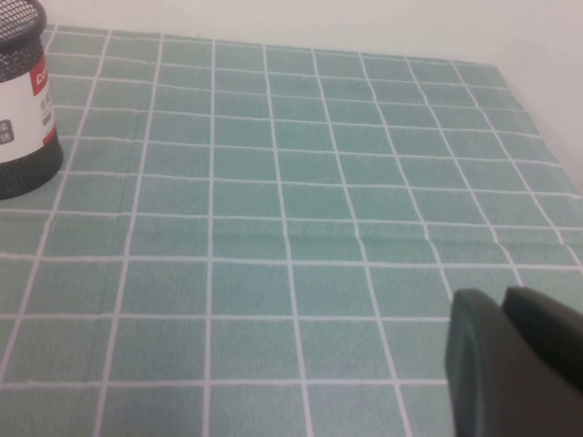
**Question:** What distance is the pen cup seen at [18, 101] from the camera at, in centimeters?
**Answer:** 36 cm, roughly.

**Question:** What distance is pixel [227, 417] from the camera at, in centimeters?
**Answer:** 30 cm, roughly.

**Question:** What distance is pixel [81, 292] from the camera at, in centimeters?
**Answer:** 34 cm, roughly.

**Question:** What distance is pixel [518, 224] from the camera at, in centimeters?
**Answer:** 47 cm, roughly.

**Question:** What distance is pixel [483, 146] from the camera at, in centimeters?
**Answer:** 56 cm, roughly.

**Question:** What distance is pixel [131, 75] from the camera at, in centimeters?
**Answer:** 55 cm, roughly.

